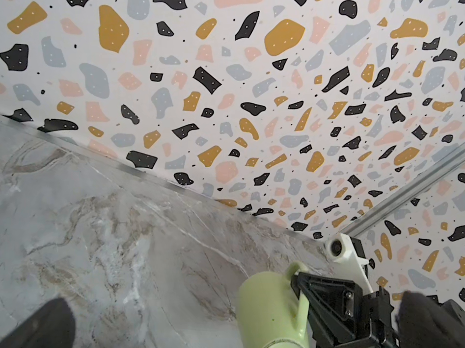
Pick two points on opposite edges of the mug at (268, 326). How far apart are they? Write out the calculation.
Physical size ≈ 7.8 cm
Opposite edges: (238, 327), (307, 325)
Size in pixels = sqrt((307 - 238)^2 + (327 - 325)^2) = 69 px
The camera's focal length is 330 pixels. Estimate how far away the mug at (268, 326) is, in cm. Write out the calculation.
Depth = focal length * physical size / size in pixels = 330 * 7.8 / 69 = 37.3 cm
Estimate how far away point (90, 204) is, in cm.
47.4
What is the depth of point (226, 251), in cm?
62.6
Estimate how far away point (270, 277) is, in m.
0.415
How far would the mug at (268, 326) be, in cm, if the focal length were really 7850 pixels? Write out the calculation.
Depth = focal length * physical size / size in pixels = 7850 * 7.8 / 69 = 887.4 cm
